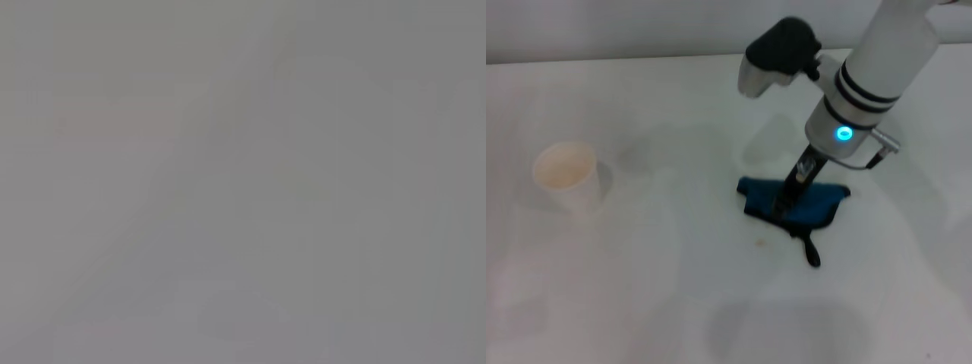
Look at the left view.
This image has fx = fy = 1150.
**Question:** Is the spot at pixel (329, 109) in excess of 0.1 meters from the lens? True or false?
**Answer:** True

